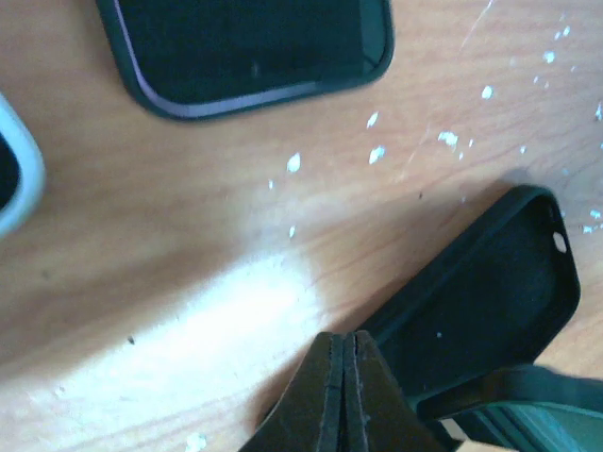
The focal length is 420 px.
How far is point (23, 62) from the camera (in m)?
0.090
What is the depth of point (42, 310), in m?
0.100
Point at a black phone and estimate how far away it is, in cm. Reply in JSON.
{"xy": [218, 31], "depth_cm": 9.8}
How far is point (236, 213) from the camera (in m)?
0.120
